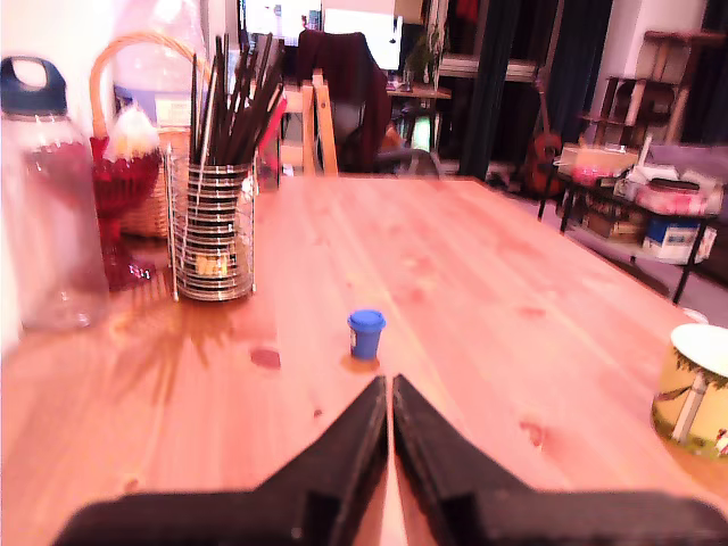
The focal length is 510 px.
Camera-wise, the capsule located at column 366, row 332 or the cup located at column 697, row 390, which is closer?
the cup
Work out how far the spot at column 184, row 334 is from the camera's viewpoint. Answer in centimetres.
50.3cm
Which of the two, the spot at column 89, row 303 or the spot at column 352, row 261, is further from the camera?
the spot at column 352, row 261
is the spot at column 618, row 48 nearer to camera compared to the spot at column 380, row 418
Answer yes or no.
no
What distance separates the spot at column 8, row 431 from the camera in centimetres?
36.8cm
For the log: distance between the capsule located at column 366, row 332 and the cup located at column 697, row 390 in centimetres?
26.5cm
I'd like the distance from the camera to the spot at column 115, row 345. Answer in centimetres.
47.6cm
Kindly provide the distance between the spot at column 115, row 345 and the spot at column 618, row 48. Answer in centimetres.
402.0cm
